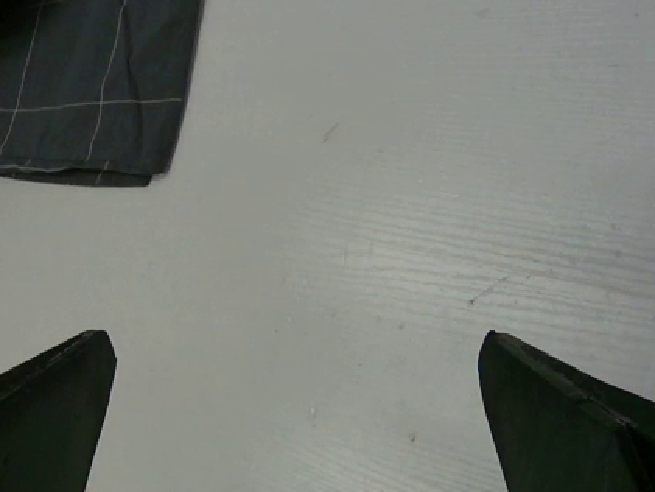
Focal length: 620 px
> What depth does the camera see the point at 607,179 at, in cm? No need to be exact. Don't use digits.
Twenty-seven centimetres.
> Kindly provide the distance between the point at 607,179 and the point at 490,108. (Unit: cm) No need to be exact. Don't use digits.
Six centimetres.
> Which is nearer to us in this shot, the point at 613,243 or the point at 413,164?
The point at 613,243.
